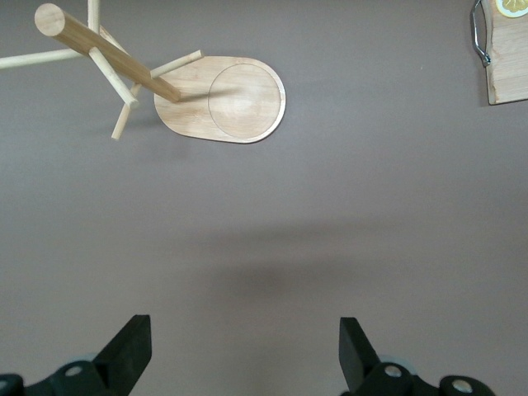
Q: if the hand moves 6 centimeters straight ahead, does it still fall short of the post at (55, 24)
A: yes
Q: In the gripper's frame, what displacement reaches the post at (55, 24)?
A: It's 6.0 inches left, 7.5 inches up and 3.9 inches forward.
